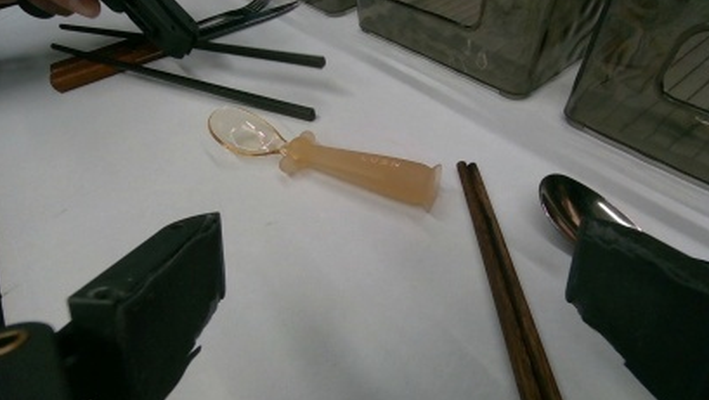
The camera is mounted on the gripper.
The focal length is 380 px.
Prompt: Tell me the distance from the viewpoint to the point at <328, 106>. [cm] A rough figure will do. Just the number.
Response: 23

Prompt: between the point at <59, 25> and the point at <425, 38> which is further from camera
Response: point at <59, 25>

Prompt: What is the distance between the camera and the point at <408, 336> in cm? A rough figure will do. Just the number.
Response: 13

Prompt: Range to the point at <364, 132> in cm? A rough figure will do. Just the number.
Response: 21

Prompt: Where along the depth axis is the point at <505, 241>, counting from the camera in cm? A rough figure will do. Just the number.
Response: 15

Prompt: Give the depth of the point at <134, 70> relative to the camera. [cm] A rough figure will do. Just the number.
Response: 28

